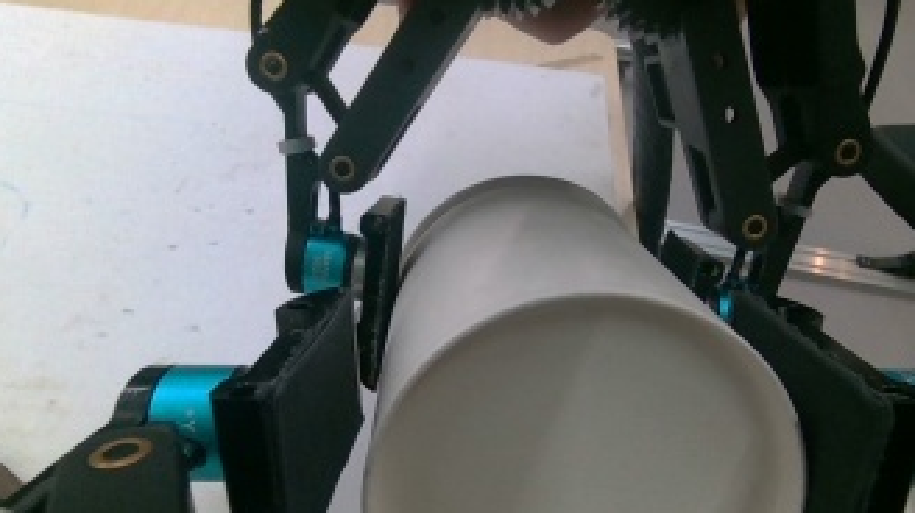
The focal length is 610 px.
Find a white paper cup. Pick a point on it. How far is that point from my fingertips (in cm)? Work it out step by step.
Where the fingertips would meet: pixel (537, 363), depth ≈ 11.4 cm
White paper cup: pixel (587, 483), depth ≈ 7.6 cm
Forward = object depth − fingertip depth = 7.6 − 11.4 = -3.8 cm
Right of the fingertips ≈ 0.3 cm
Down from the fingertips ≈ 1.3 cm
Distance = √(forward² + right² + down²) = √((-3.8)² + 0.3² + 1.3²) = 4.0 cm
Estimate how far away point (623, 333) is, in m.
0.07
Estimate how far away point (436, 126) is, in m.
0.38
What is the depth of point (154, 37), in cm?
42.6
